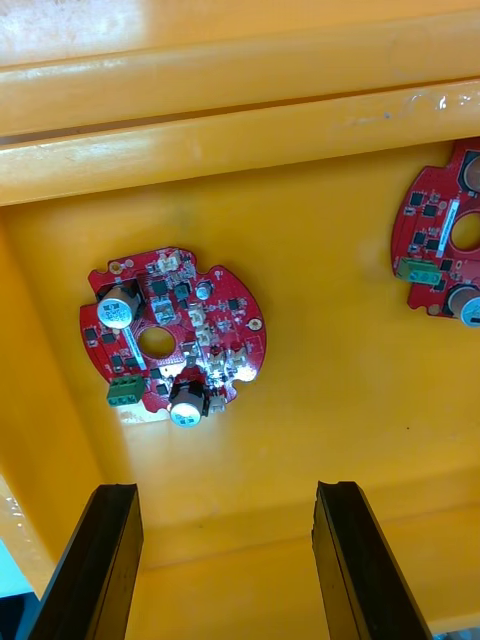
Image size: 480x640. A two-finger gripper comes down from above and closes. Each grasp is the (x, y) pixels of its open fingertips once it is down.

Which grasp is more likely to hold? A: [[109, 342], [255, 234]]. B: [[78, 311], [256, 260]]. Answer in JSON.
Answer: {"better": "B", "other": "slips"}

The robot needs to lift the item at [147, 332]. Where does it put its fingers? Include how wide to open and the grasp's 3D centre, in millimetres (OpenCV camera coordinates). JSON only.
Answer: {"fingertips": [[84, 299], [271, 282]], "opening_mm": 89, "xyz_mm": [-24, -9, 187]}

